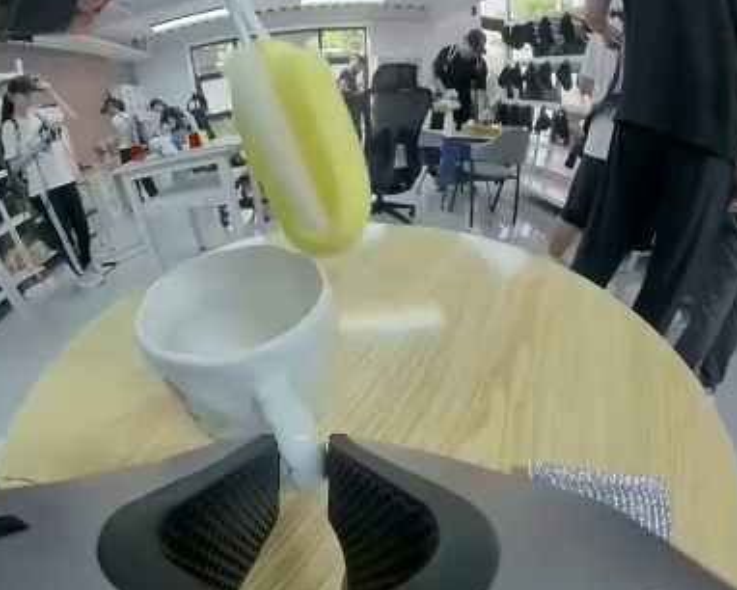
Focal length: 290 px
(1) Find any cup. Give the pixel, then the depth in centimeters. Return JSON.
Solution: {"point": [232, 322], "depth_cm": 14.6}
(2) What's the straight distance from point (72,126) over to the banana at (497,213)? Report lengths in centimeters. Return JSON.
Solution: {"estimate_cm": null}
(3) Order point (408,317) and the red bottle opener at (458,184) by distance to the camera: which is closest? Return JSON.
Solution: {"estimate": null}
